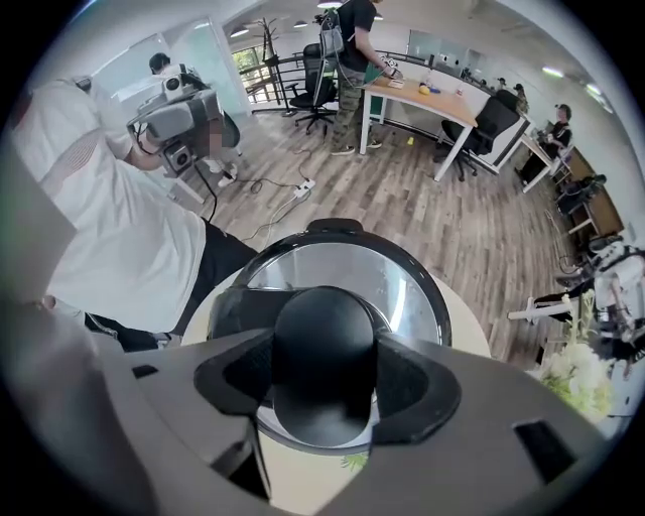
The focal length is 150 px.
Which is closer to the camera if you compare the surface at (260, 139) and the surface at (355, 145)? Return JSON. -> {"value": "surface at (355, 145)"}
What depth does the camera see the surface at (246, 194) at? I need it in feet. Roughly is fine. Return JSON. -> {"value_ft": 5}
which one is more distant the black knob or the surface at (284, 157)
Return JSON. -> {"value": "surface at (284, 157)"}
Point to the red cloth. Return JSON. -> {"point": null}
